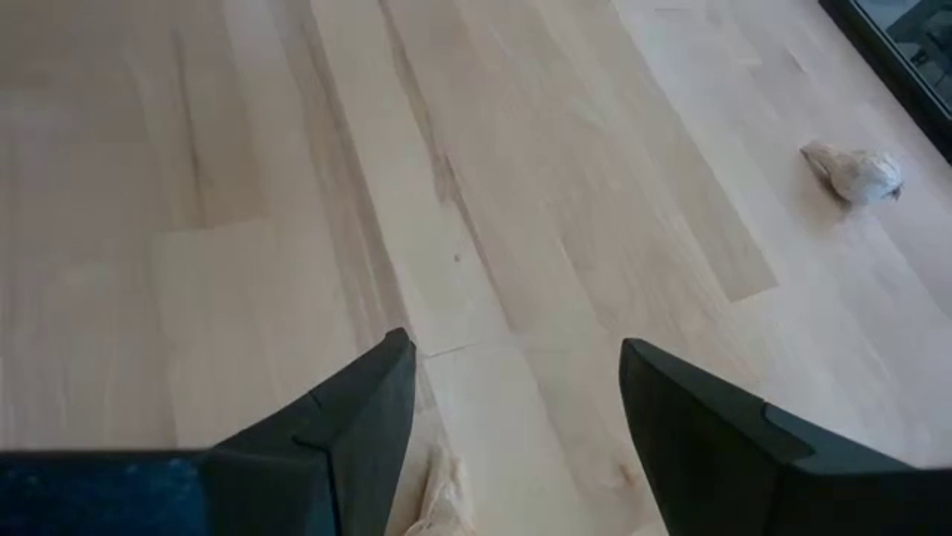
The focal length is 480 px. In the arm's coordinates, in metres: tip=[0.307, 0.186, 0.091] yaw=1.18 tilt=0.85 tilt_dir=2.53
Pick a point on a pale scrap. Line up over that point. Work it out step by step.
Pale scrap: at (435, 499)
Where the gripper would land: (442, 421)
Offset right in the picture ≈ -0.002 m
Offset up in the picture ≈ -0.030 m
Picture right, in the arm's axes = (cos(yaw), sin(yaw)) = (cos(1.18), sin(1.18)) = (0.381, 0.925)
Picture up, in the arm's axes = (-sin(yaw), cos(yaw)) = (-0.925, 0.381)
Move = offset right * picture right + offset up * picture up = -0.002 * (0.381, 0.925) + (-0.030) * (-0.925, 0.381) = (0.027, -0.013) m
New position = tip + move = (0.307, 0.186) + (0.027, -0.013) = (0.334, 0.173) m
Length of the move = sqrt(0.027^2 + (-0.013)^2) = 0.030 m
Already lined up (within 0.02 m)? 0.030 >= 0.02, so no
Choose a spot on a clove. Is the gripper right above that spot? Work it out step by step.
Clove: at (854, 170)
Where the gripper would land: (442, 421)
Offset right in the picture ≈ 0.292 m
Offset up in the picture ≈ 0.186 m
Picture right, in the arm's axes = (cos(yaw), sin(yaw)) = (cos(1.18), sin(1.18)) = (0.381, 0.925)
Picture up, in the arm's axes = (-sin(yaw), cos(yaw)) = (-0.925, 0.381)
Move = offset right * picture right + offset up * picture up = 0.292 * (0.381, 0.925) + 0.186 * (-0.925, 0.381) = (-0.061, 0.341) m
New position = tip + move = (0.307, 0.186) + (-0.061, 0.341) = (0.246, 0.527) m
Length of the move = sqrt((-0.061)^2 + 0.341^2) = 0.346 m
Lined up (within 0.02 m)? 0.346 >= 0.02, so no
